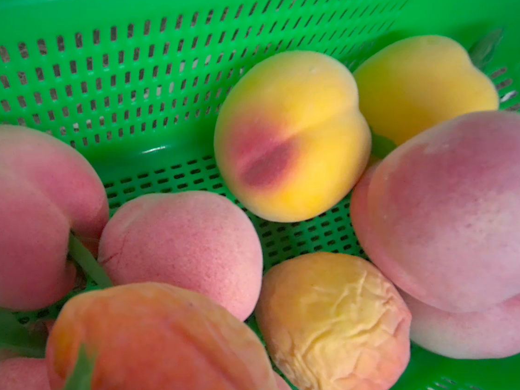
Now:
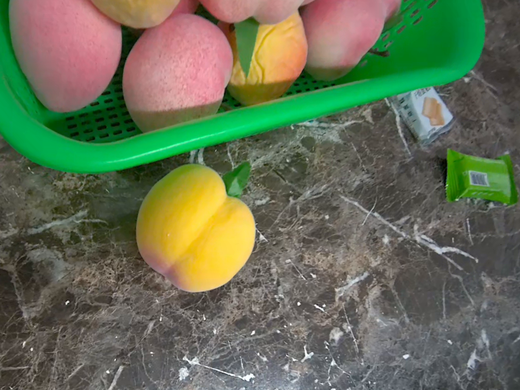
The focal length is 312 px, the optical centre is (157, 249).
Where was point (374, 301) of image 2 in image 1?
out of view
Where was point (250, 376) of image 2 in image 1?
out of view
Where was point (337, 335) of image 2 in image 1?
out of view
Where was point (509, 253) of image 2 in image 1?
out of view
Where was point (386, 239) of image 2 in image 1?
out of view
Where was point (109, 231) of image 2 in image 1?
out of view
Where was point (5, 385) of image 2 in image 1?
out of view
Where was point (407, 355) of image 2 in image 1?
out of view
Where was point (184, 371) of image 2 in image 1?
out of view
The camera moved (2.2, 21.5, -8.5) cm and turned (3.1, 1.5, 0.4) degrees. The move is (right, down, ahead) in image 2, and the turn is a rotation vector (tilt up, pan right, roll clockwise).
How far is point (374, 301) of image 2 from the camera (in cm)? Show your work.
In image 1: out of view, so can't triangulate
Depth ≈ 29.7 cm
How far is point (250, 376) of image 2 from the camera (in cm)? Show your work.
In image 1: out of view, so can't triangulate
Depth ≈ 25.9 cm
